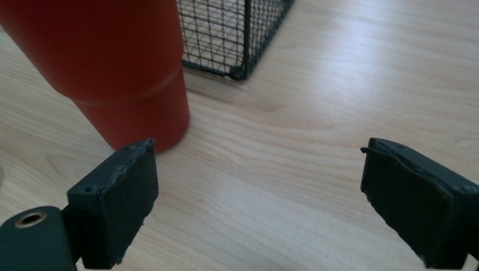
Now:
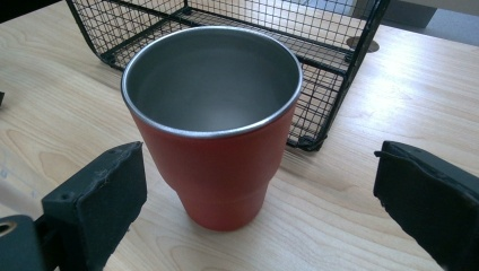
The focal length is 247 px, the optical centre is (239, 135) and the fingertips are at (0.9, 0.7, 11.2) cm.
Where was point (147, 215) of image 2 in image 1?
[66, 152]
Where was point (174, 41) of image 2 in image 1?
out of view
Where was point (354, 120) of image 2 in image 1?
[286, 50]
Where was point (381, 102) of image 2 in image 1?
[313, 33]
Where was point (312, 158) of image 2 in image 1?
[242, 86]
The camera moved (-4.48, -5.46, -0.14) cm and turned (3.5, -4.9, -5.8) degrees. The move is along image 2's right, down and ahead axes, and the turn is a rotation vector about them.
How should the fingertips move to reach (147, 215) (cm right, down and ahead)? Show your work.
Same point in image 1: (66, 152)
Lens distortion: small
With the camera's turn undone = (66, 152) rotated by (-3.5, 4.9, 5.8) degrees = (94, 150)
Shift in y = 150 - 215 = -65 px
Pixels from centre = 150 - 135 = 15 px
Depth = (focal length * move down - pixels from centre * move ahead) / shift = (247 * (-5.46) - 15 * (-0.14)) / (-65) = (-1348.62 - (-2.1)) / (-65) = -1346.52 / (-65) = 20.7 cm
Right of the camera = (x - centre x) * depth / focal length = (147 - 239) * 20.7 / 247 = -7.7 cm
Down from the camera = (y - centre y) * depth / focal length = (215 - 135) * 20.7 / 247 = 6.7 cm
Offset = (right, down, depth) - fingertips = (-7.7, 6.7, 20.7) - (0.9, 0.7, 11.2) = (-8.6, 6.0, 9.5) cm
Would the fingertips close on that exact spot? no
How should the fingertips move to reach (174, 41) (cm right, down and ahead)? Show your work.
Same point in image 1: out of view, so can't triangulate
Depth by eye: about 14.1 cm
Right of the camera = (x - centre x) * depth / focal length = (174 - 239) * 14.1 / 247 = -3.7 cm
Down from the camera = (y - centre y) * depth / focal length = (41 - 135) * 14.1 / 247 = -5.4 cm
Offset = (right, down, depth) - fingertips = (-3.7, -5.4, 14.1) - (0.9, 0.7, 11.2) = (-4.6, -6.1, 2.9) cm
Would the fingertips close on that exact spot? no
